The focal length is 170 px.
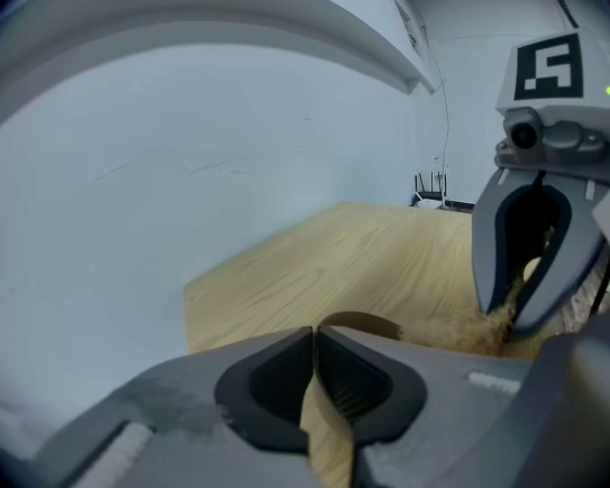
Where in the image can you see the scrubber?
[472,333]

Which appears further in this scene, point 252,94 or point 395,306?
point 252,94

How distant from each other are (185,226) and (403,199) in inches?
50.93

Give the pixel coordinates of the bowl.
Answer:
[355, 325]

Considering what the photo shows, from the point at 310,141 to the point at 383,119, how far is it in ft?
2.012

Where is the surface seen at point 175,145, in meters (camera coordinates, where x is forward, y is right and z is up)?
(0.292, -0.290, 0.218)

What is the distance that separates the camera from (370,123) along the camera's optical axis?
2.303 feet

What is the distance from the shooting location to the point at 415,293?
0.202m

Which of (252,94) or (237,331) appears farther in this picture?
(252,94)

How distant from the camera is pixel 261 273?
346mm

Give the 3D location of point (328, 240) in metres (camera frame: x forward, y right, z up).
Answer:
(0.393, 0.055, 0.008)

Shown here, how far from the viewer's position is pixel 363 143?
69.4 cm

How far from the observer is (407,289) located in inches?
8.34

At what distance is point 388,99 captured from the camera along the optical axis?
0.770m

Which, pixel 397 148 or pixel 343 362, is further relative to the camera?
pixel 397 148

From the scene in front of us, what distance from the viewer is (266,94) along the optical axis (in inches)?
15.14

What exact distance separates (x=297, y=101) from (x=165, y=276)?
63.0 centimetres

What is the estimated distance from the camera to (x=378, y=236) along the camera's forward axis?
352 millimetres

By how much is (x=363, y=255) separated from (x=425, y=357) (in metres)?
0.266
